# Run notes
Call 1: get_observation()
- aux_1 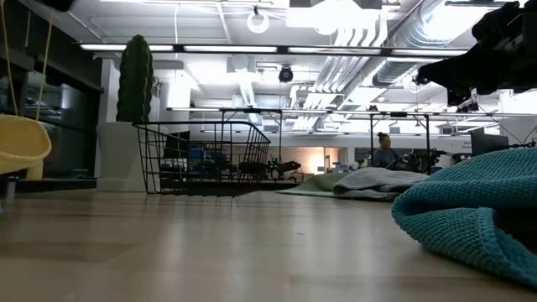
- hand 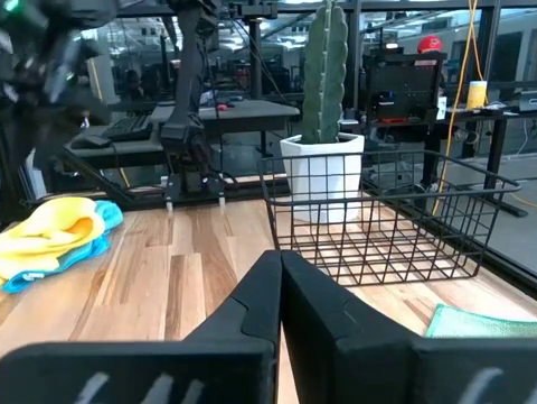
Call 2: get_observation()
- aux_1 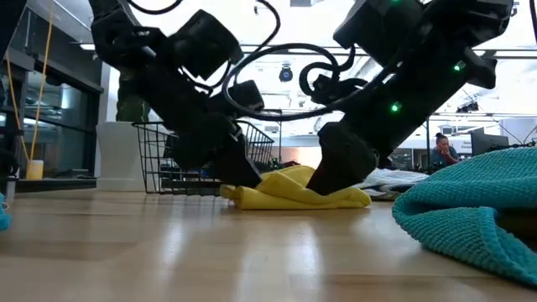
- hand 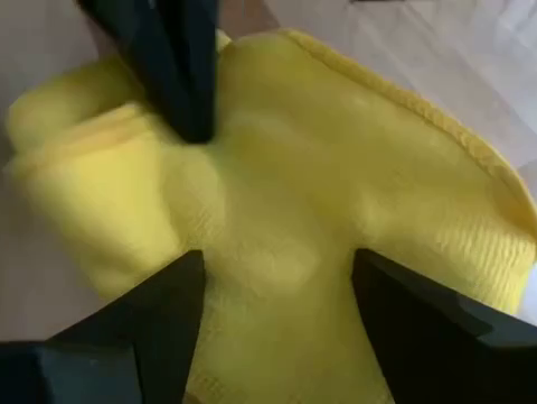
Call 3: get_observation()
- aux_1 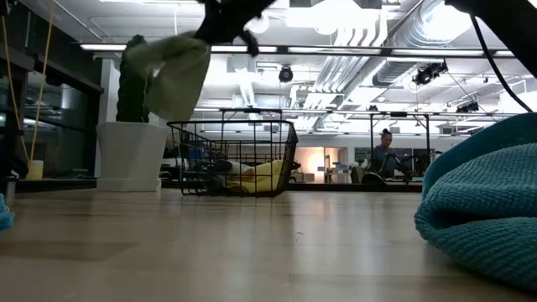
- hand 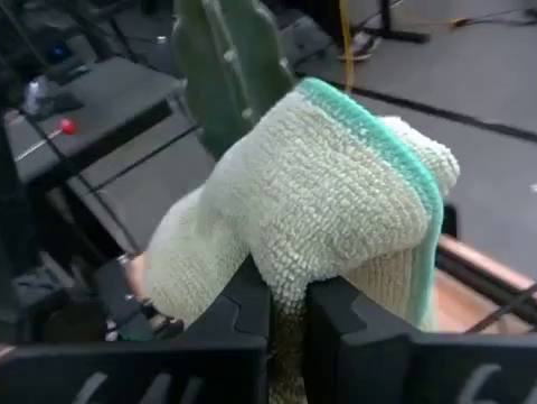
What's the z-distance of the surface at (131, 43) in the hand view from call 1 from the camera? That's 2805 mm.
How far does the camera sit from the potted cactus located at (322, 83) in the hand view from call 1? 606 mm or so.
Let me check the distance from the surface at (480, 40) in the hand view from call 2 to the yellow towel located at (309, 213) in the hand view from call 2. roughly 174 mm
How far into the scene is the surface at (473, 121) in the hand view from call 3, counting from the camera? It's roughly 1948 mm from the lens.
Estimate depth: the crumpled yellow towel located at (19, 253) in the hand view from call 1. Roughly 459 mm from the viewpoint.
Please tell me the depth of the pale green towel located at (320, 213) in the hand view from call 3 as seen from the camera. I'd estimate 86 mm.
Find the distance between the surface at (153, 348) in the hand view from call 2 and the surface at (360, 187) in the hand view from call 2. They're about 77 mm apart.
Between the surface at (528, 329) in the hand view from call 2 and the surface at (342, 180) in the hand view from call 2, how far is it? Estimated: 62 mm.
